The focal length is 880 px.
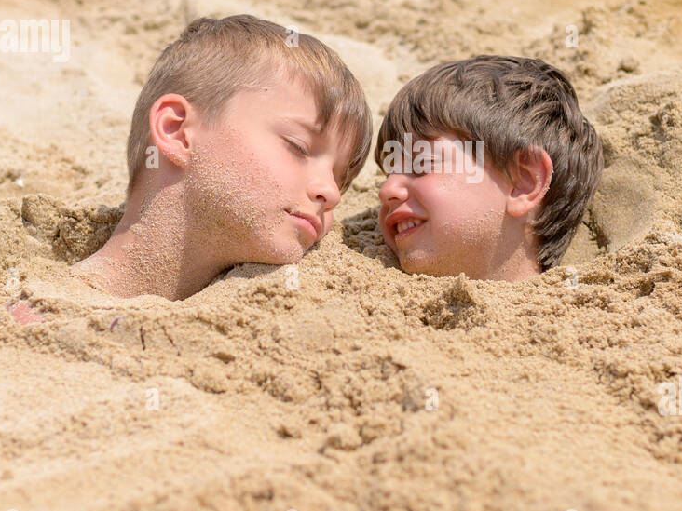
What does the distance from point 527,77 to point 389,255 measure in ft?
2.57

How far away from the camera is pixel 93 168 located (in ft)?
12.3

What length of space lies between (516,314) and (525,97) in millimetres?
876

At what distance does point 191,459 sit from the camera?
1933mm

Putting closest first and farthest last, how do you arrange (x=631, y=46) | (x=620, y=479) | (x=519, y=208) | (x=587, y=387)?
(x=620, y=479)
(x=587, y=387)
(x=519, y=208)
(x=631, y=46)

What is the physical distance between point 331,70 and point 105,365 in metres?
1.17

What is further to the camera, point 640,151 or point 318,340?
point 640,151

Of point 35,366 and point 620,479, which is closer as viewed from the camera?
point 620,479

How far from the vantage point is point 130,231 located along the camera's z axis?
2820 mm

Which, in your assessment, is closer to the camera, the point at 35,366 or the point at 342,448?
the point at 342,448

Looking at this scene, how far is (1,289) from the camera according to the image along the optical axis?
2682 mm

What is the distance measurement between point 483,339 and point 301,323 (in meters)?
0.49

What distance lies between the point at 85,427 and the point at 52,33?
11.3 feet

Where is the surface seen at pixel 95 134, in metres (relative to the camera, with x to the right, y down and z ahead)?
(-1.08, -0.54, 4.03)

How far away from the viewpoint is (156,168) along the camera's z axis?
283 centimetres

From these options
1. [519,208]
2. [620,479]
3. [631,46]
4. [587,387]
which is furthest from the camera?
[631,46]

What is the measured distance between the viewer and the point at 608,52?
3865 millimetres

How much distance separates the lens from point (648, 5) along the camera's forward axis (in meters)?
4.14

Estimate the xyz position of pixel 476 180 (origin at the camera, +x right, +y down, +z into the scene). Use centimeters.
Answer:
(44, -25, 283)

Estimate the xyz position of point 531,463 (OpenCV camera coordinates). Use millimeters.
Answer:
(384, 419, 1772)

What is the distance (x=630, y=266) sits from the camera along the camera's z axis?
258 cm

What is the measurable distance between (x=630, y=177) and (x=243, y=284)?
1.45 meters

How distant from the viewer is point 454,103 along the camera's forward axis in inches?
114
